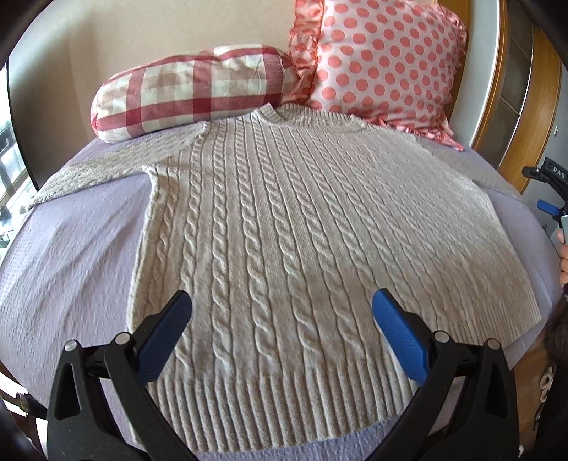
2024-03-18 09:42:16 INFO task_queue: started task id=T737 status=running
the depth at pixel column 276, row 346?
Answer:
Looks like 11.6 cm.
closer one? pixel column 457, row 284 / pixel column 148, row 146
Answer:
Pixel column 457, row 284 is closer to the camera.
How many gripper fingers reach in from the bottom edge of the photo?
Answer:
Two gripper fingers
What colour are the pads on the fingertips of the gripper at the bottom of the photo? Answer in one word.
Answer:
Blue
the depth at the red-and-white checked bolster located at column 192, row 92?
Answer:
It's 30.0 cm away.
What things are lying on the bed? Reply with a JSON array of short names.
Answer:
["beige cable-knit sweater", "red-and-white checked bolster", "polka-dot pillow with ruffled edge"]
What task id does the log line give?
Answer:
The task id in the log line is T737.
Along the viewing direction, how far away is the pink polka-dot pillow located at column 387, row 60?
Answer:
Close to 31.3 cm.
